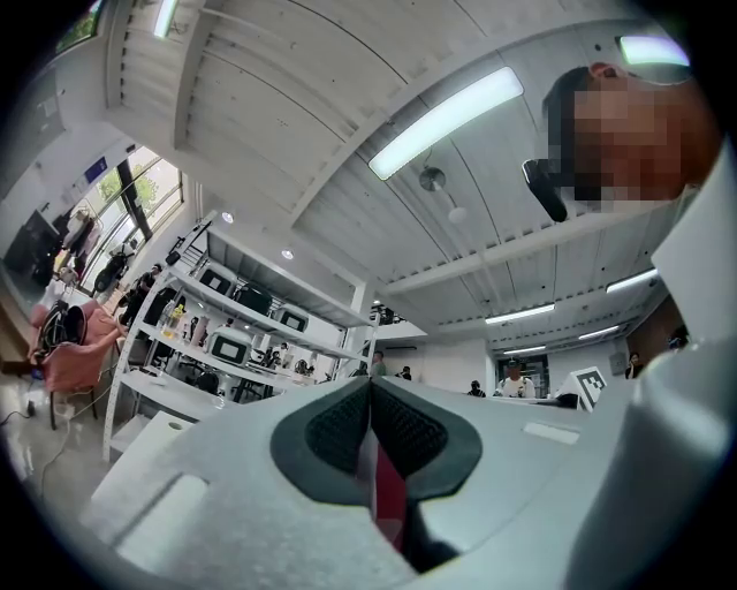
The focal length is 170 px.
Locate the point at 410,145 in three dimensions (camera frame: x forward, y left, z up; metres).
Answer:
(0.994, -0.297, 1.020)

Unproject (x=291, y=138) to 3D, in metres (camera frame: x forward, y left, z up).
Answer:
(1.310, 0.755, 1.506)

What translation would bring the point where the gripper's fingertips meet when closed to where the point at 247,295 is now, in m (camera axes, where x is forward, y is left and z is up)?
(1.209, 1.049, 0.012)

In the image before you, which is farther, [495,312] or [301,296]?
[495,312]

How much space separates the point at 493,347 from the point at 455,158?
5243 millimetres

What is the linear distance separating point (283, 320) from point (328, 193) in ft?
4.872

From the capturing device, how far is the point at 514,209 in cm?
143.6

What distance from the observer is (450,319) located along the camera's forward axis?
386.6 cm

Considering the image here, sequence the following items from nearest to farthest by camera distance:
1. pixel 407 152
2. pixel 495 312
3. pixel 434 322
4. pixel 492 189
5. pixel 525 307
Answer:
pixel 407 152 < pixel 492 189 < pixel 525 307 < pixel 495 312 < pixel 434 322

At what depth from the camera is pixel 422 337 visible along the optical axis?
4719 millimetres

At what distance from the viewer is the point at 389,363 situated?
18.874 ft

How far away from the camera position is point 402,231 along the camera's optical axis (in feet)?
6.933

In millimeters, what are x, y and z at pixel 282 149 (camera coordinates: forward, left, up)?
(1406, 891, 1479)

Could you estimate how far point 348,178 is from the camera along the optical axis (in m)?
1.645

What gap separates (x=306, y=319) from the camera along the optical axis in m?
1.660

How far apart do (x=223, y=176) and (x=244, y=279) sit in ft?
4.699

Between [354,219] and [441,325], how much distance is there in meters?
3.390

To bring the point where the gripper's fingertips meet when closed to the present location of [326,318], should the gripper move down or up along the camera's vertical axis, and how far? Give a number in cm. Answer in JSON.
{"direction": "down", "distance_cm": 32.1}

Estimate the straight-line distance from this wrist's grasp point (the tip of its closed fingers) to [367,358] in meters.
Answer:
1.857

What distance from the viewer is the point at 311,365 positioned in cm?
449.0

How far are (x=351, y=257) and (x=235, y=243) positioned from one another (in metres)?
1.773

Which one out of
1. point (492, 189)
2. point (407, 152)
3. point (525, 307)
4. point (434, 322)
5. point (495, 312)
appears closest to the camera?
point (407, 152)

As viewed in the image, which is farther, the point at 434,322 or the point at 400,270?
the point at 434,322

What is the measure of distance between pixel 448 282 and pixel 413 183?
1763mm

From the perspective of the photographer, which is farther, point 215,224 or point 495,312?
point 215,224

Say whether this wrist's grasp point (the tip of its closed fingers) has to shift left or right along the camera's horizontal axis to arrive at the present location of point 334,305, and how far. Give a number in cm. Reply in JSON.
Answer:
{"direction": "left", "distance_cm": 35.8}

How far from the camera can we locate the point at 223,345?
1.023m
